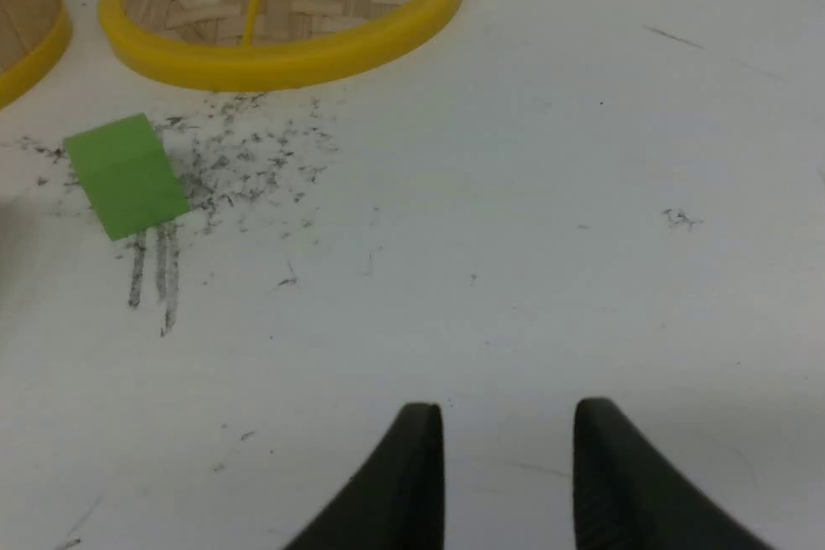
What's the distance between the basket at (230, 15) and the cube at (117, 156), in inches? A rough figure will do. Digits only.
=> 6
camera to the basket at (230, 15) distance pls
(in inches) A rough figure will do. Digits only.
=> 17
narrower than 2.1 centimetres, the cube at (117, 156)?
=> nope
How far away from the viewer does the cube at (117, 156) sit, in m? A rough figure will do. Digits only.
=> 0.31
